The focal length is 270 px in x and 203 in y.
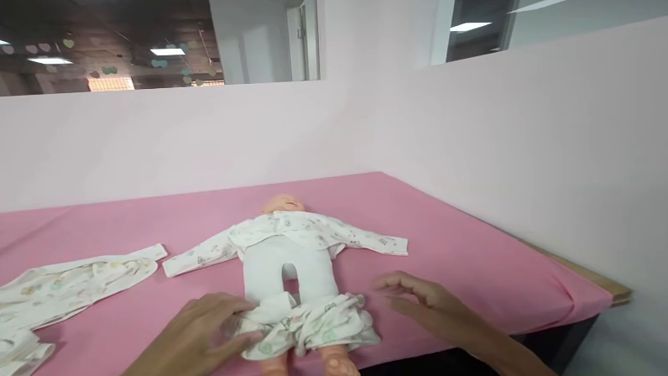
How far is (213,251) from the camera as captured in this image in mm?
535

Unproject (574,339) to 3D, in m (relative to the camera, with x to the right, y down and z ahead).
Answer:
(0.435, 0.371, 0.625)

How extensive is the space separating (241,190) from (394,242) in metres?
0.638

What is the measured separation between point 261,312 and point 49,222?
100.3cm

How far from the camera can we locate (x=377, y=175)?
1110 millimetres

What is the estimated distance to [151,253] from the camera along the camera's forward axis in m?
0.561

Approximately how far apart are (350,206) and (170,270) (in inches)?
21.19

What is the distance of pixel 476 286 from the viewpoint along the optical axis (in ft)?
1.672

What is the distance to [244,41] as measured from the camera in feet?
5.777

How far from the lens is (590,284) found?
1.805ft

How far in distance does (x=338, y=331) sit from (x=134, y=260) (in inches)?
18.35

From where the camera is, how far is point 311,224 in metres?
0.564

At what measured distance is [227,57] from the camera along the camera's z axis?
1811 mm

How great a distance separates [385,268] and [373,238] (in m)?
0.079

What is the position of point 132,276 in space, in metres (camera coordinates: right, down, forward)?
(-0.404, 0.238, 0.484)

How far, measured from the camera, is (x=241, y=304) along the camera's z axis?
323 millimetres

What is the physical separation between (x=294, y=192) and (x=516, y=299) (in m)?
0.677

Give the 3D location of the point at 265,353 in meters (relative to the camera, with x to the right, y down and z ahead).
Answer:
(-0.081, 0.249, 0.311)
